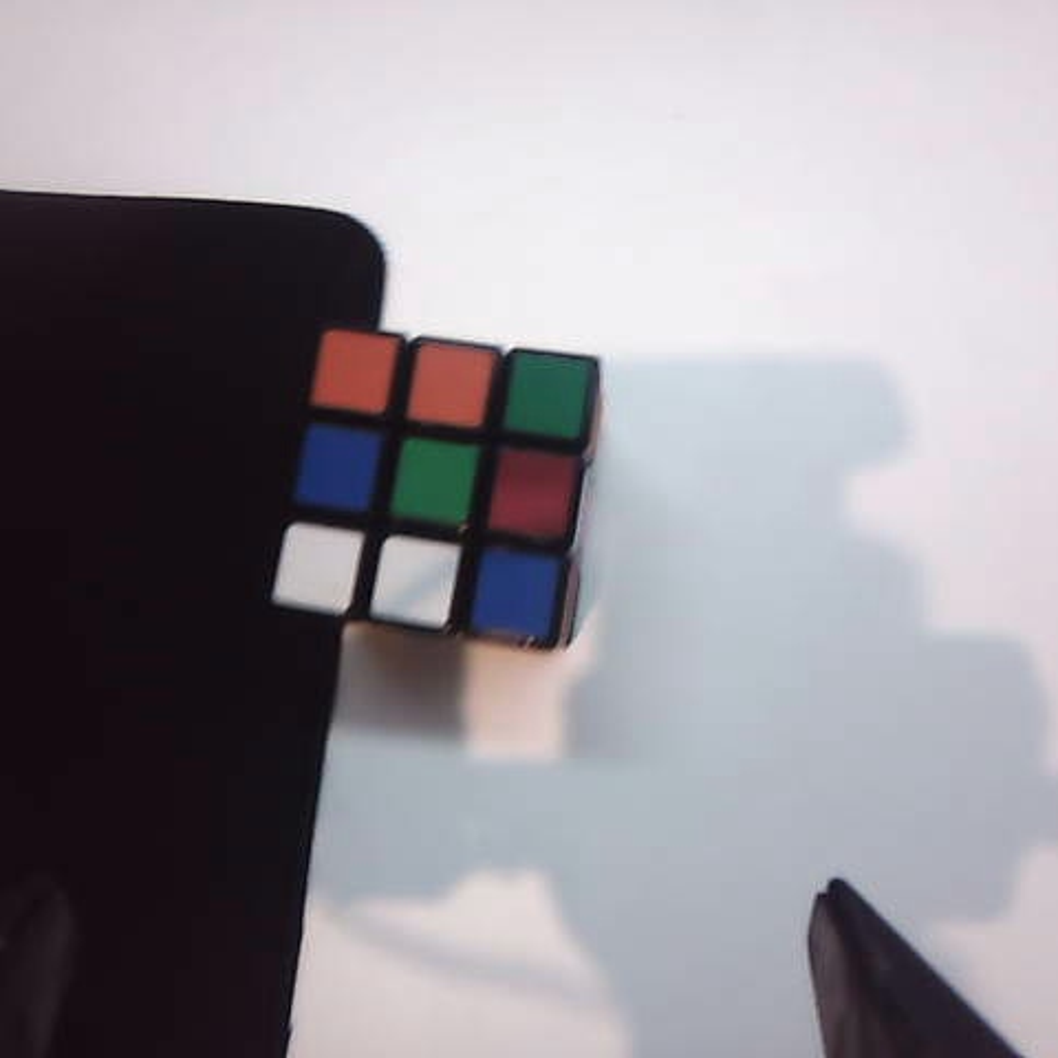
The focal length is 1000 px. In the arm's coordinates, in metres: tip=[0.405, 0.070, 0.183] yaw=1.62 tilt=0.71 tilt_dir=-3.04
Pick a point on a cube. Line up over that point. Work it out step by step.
Cube: at (446, 452)
Spot straight below the gripper: (536, 779)
Offset right in the picture ≈ -0.015 m
Offset up in the picture ≈ 0.066 m
Picture right, in the arm's axes = (cos(yaw), sin(yaw)) = (cos(1.62), sin(1.62)) = (-0.049, 0.999)
Picture up, in the arm's axes = (-sin(yaw), cos(yaw)) = (-0.999, -0.049)
Move = offset right × picture right + offset up × picture up = -0.015 × (-0.049, 0.999) + 0.066 × (-0.999, -0.049) = (-0.065, -0.018) m
Target = tip + move = (0.405, 0.070) + (-0.065, -0.018) = (0.340, 0.052) m
Length of the move = √((-0.065)² + (-0.018)²) = 0.067 m
Lined up before moving (within 0.02 m)? 0.067 ≥ 0.02, so no
